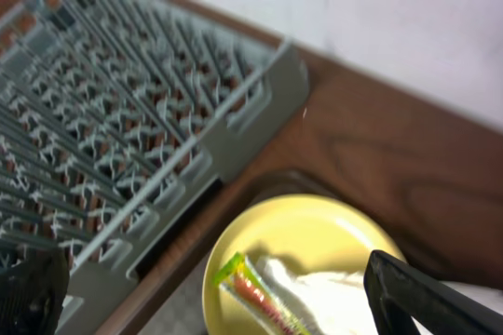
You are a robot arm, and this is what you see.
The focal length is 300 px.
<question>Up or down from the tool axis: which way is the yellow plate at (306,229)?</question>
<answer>down</answer>
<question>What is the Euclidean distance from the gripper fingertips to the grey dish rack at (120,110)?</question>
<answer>~394 millimetres</answer>
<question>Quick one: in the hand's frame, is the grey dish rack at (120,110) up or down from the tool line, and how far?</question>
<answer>39 millimetres down</answer>
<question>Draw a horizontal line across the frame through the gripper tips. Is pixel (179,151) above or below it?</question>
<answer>above</answer>
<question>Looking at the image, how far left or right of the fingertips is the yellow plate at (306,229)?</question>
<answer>95 millimetres right</answer>
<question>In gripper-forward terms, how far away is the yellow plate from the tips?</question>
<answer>~183 millimetres</answer>
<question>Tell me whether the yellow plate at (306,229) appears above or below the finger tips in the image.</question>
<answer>above</answer>
